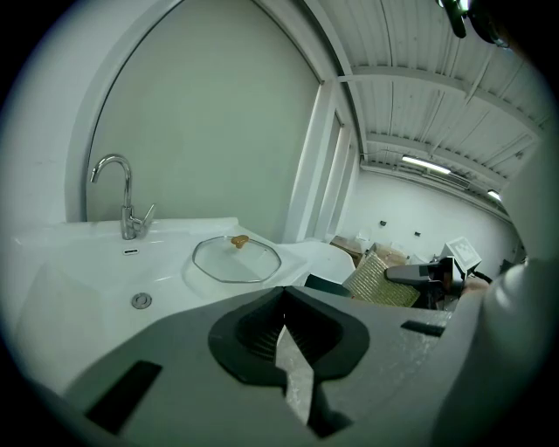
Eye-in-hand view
> What distance separates the lid @ (237, 259) from the camera? No need to be exact. Say it as you would aloud.
Forty-four centimetres.
> Measure the straight-line distance from the lid @ (237, 259) to the spot at pixel (338, 203). No need to be exact. Say it as you would aloud.
Two hundred eighty-four centimetres.
> does the spot at pixel (300, 216) sit further than 190 centimetres away from the lens
Reply YES or NO.
NO.
> Which of these is closer to the viewer: the spot at pixel (355, 186) or the spot at pixel (316, 128)?
The spot at pixel (316, 128).
> Given 100 centimetres, is the spot at pixel (182, 136) nearer the camera than that? Reply YES or NO.
YES.
